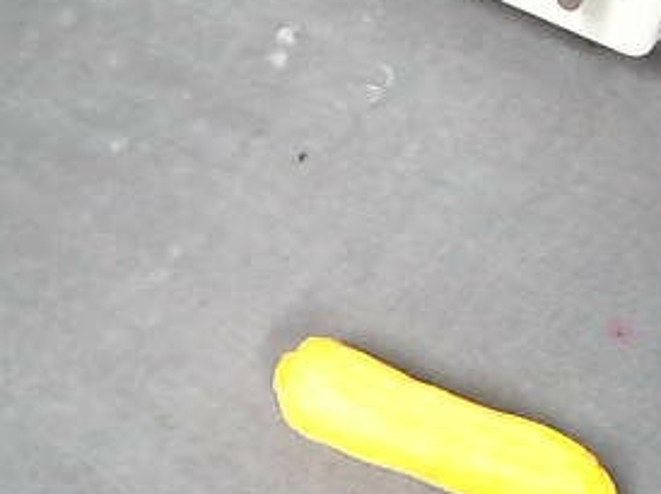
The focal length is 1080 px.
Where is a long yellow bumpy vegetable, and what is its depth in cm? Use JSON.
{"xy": [346, 401], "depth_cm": 40.8}
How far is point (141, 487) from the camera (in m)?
0.44
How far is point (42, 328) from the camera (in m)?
0.47
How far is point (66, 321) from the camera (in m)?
0.47
